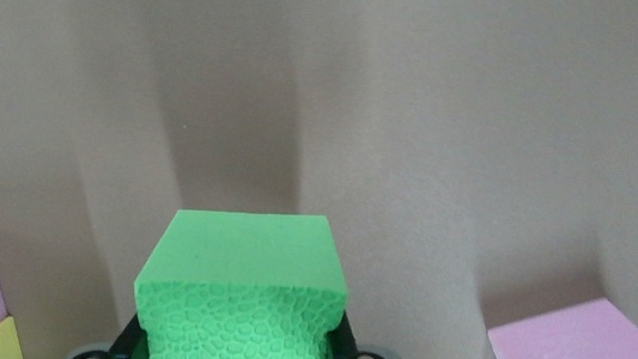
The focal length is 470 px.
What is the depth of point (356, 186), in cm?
24.8
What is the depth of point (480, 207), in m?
0.24
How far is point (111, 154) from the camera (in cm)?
26.1
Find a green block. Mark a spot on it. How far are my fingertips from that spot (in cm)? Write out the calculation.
Where the fingertips would meet: at (242, 338), depth ≈ 16.4 cm
Green block: at (239, 292), depth ≈ 12.8 cm
Forward = object depth − fingertip depth = 12.8 − 16.4 = -3.6 cm
Right of the fingertips ≈ 0.2 cm
Down from the fingertips ≈ -2.7 cm
Distance = √(forward² + right² + down²) = √((-3.6)² + 0.2² + (-2.7)²) = 4.5 cm
